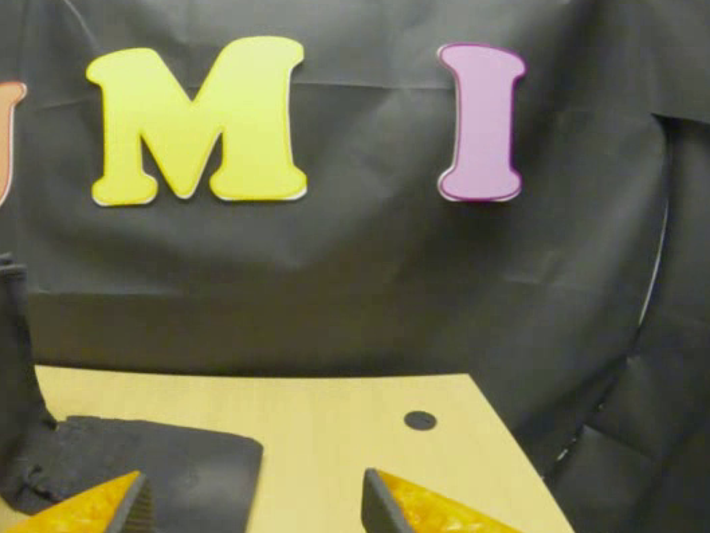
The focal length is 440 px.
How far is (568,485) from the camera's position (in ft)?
2.932

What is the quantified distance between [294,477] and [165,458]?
175 mm

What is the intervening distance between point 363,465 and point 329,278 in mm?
341

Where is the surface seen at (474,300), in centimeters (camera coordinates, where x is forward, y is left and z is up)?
(78.6, -22.7, -6.6)

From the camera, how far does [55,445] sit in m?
0.423

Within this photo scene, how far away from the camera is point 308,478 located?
1.641 ft

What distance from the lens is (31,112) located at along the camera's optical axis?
21.79 inches

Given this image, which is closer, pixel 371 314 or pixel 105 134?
pixel 105 134

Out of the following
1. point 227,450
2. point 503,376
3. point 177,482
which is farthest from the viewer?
point 503,376

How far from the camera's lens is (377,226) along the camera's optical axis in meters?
0.699

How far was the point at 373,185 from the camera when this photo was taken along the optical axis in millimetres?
678

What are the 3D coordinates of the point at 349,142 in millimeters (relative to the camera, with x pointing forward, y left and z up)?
(657, 1, 221)

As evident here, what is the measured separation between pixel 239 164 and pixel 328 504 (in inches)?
22.25

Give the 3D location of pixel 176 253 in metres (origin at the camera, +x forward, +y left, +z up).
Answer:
(0.652, 0.286, 0.028)

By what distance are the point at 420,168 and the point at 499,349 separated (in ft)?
1.422

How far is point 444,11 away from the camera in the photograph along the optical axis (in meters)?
0.633

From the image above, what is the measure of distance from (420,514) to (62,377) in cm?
81.4

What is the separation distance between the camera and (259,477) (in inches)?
19.36

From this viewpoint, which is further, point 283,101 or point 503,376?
point 503,376

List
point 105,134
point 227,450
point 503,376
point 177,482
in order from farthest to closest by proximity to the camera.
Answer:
point 503,376 → point 105,134 → point 227,450 → point 177,482

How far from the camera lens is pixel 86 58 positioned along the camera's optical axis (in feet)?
1.811

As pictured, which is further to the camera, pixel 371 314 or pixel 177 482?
pixel 371 314

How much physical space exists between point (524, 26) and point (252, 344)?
2.826 ft
